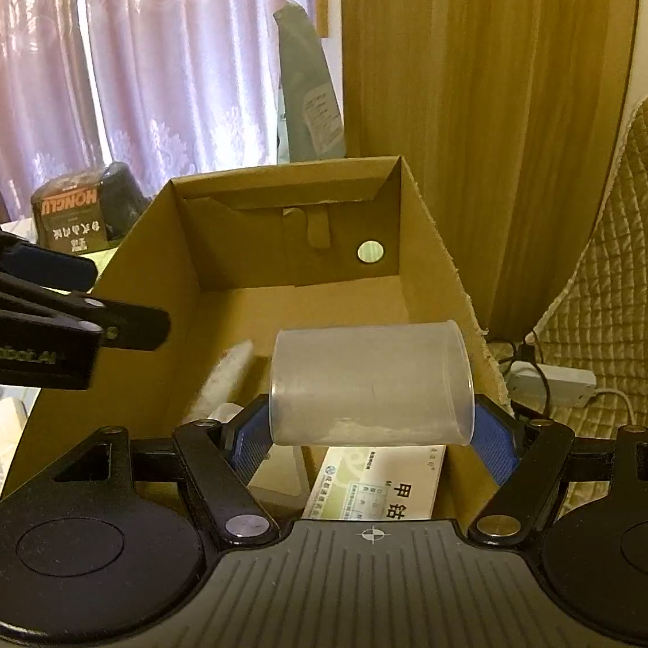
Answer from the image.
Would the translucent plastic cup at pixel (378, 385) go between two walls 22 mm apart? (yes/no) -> No
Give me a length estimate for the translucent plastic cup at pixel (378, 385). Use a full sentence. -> Measured end to end, the translucent plastic cup at pixel (378, 385) is approximately 64 mm.
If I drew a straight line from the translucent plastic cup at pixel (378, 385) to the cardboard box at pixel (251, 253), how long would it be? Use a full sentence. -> The actual distance between the translucent plastic cup at pixel (378, 385) and the cardboard box at pixel (251, 253) is close to 295 mm.
